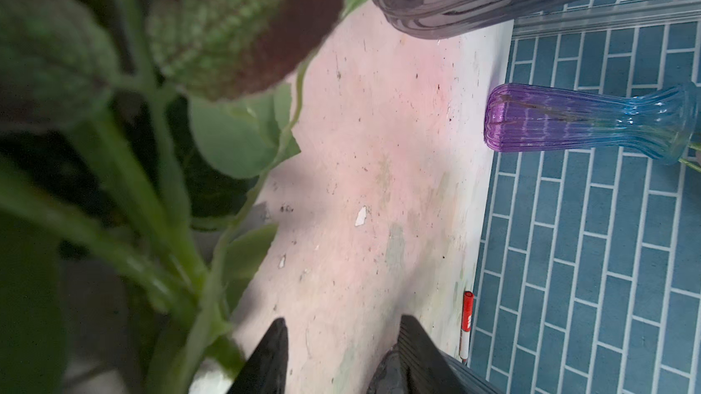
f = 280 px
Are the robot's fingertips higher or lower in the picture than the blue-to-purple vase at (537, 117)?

lower

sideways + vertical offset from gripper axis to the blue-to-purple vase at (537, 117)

294 millimeters right, then 36 millimeters down

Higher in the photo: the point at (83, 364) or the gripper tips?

the gripper tips

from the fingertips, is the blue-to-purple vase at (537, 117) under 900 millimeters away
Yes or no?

yes

